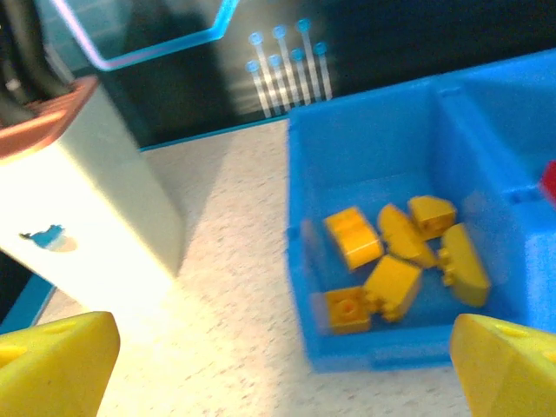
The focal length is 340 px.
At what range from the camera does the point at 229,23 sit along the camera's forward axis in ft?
1.660

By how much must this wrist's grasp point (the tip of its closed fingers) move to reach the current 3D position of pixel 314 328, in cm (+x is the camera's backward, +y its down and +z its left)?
(-13.4, 4.7, -2.3)

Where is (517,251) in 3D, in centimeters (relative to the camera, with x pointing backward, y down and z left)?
(-19.7, 2.6, -14.1)

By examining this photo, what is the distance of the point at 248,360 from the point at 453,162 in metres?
0.250

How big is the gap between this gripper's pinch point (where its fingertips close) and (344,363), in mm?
164

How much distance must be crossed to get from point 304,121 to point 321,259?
0.140m

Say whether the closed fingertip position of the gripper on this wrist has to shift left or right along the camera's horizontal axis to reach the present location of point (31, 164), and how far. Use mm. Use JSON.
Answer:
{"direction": "left", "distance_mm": 185}

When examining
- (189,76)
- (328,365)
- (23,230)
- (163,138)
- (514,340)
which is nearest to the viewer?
(514,340)

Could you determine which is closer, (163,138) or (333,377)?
(333,377)

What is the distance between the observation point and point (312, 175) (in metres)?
0.372

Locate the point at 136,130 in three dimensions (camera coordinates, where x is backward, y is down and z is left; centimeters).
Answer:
(-63.9, -14.7, 26.8)

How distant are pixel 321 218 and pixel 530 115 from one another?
0.756 ft

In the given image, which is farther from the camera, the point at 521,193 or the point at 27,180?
the point at 27,180

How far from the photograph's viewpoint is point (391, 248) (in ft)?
1.005

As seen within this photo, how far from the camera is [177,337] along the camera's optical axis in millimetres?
333

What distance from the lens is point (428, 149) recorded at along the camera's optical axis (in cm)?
35.6

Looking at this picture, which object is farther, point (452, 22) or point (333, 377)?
point (452, 22)

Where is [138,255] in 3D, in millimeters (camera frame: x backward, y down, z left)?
(-341, 48, 141)

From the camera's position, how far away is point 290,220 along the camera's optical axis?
0.813 feet

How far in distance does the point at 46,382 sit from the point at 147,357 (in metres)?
0.292

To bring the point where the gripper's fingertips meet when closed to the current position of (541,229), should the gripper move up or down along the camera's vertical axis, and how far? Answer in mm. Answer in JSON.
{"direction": "up", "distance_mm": 22}

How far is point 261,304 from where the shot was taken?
333 millimetres

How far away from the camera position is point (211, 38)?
1.714 feet

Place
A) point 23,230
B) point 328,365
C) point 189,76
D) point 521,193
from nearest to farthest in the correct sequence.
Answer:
point 521,193 → point 328,365 → point 23,230 → point 189,76

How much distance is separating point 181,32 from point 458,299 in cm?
51.6

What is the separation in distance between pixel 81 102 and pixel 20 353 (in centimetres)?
27.5

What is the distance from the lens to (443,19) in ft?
1.608
